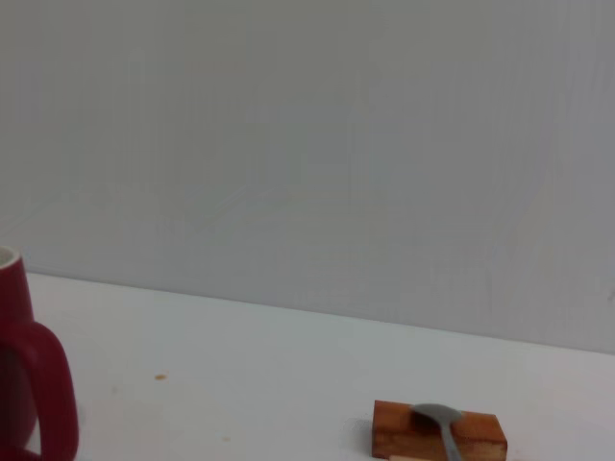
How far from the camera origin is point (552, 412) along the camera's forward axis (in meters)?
0.338

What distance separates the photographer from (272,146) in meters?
0.456

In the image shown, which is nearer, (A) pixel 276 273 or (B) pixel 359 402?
(B) pixel 359 402

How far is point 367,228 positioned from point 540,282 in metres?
0.135

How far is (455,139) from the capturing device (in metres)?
0.426

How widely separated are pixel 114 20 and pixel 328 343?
0.299 meters

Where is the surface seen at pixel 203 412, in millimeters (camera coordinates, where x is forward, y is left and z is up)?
(305, 58, -94)

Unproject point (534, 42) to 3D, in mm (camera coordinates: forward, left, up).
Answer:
(400, -150, 129)

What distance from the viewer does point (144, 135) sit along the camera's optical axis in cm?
47.7

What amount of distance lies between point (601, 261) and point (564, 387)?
0.106m

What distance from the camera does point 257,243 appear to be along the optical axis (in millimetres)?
479

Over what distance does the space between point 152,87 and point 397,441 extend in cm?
33.3

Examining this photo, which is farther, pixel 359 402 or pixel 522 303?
pixel 522 303

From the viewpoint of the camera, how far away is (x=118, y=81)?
47.0 centimetres

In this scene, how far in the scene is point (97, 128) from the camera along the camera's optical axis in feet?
1.593

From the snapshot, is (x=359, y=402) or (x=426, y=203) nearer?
(x=359, y=402)

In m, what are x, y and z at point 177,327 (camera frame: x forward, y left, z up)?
(0.424, 0.099, -0.070)

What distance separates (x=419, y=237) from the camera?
45.0cm

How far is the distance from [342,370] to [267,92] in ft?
0.707

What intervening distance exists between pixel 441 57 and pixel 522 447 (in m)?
0.261

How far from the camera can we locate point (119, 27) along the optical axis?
45.9cm
